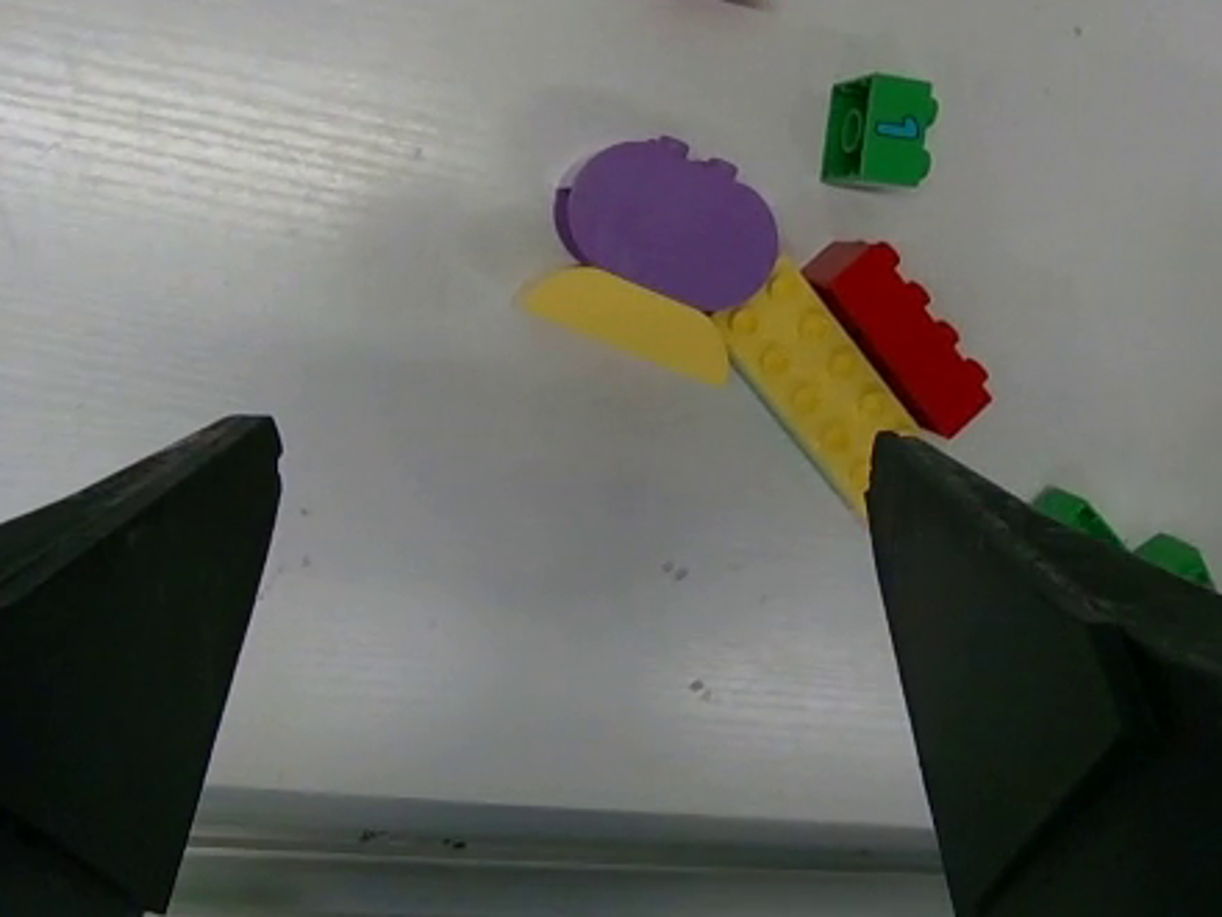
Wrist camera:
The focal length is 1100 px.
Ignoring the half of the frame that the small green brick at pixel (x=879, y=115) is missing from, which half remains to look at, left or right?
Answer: right
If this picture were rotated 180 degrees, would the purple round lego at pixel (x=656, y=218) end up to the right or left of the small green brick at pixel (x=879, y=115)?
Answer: right
